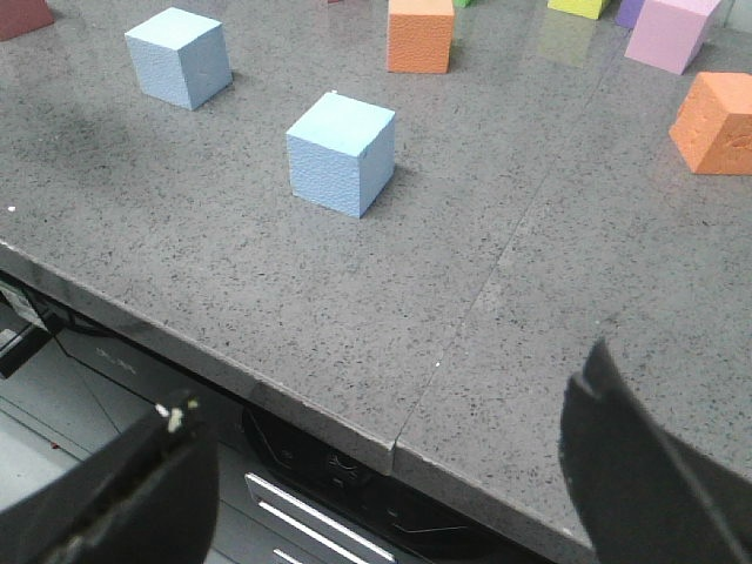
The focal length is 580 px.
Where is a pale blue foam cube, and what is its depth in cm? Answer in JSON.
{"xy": [341, 143], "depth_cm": 40.3}
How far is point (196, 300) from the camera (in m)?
0.385
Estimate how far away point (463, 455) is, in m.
0.317
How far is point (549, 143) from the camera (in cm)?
50.7
